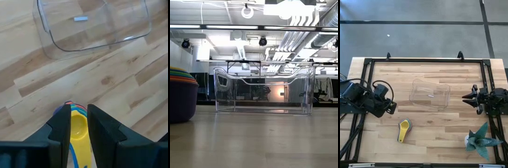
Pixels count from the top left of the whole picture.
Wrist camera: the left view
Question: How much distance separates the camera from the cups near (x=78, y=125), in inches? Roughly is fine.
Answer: Looks like 12 in.

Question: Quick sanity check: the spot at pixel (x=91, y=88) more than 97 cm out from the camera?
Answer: no

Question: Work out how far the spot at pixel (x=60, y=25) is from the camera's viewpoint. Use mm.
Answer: Looks like 392 mm.

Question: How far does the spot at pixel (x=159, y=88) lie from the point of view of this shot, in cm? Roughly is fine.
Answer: Roughly 53 cm.

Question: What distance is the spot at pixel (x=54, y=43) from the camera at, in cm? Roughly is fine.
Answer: Roughly 38 cm from the viewpoint.

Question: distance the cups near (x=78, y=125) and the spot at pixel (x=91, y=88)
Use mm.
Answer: Somewhere around 127 mm.

